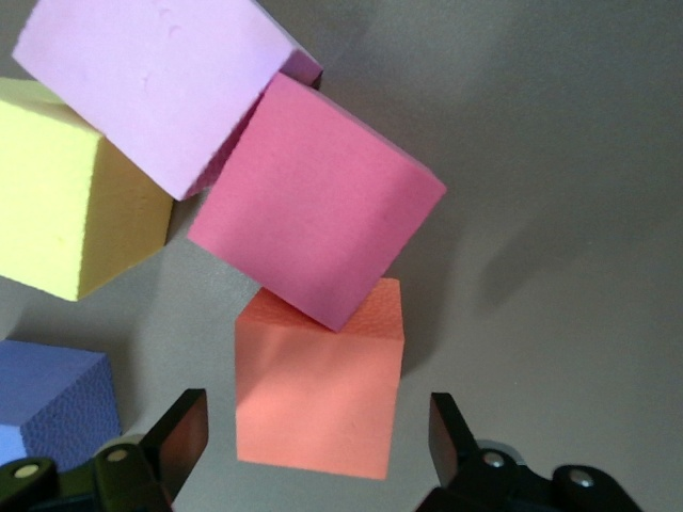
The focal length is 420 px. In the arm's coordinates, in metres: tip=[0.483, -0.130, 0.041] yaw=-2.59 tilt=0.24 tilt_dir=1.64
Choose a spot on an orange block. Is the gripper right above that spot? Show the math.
Orange block: at (317, 386)
Going straight down, the gripper lands at: (318, 416)
Gap right in the image ~ 0.002 m
Gap up in the image ~ 0.021 m
Image right, in the arm's axes = (cos(yaw), sin(yaw)) = (cos(-2.59), sin(-2.59)) = (-0.852, -0.524)
Image up, in the arm's axes = (-sin(yaw), cos(yaw)) = (0.524, -0.852)
Move = gap right * image right + gap up * image up = 0.002 * (-0.852, -0.524) + 0.021 * (0.524, -0.852) = (0.009, -0.019) m
New position = tip + move = (0.483, -0.130) + (0.009, -0.019) = (0.492, -0.149) m
Length of the move = sqrt(0.009**2 + (-0.019)**2) = 0.021 m
Lined up (within 0.02 m)? 0.021 >= 0.02, so no
